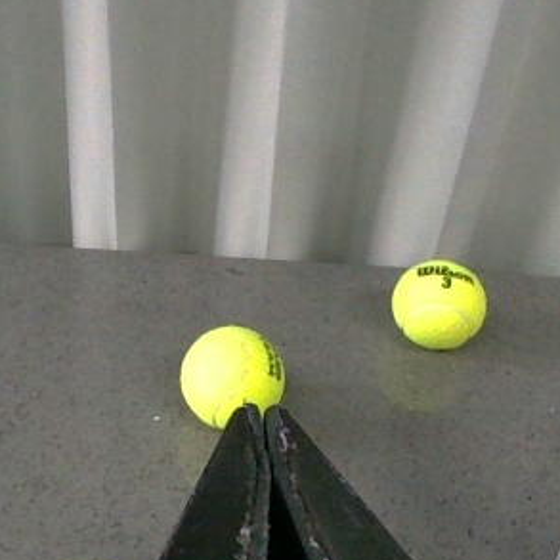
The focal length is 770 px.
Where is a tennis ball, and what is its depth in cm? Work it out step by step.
Position in the image: (232, 369)
Opposite edges: (182, 393), (275, 353)
Apparent size = sqrt((275 - 182)^2 + (393 - 353)^2) = 101 px
Real size: about 6.4 cm
Distance from the camera = focal length * real size / apparent size = 770 * 6.4 / 101 = 48.8 cm
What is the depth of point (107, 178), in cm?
65.7
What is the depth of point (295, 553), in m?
0.076
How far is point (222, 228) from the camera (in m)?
0.699
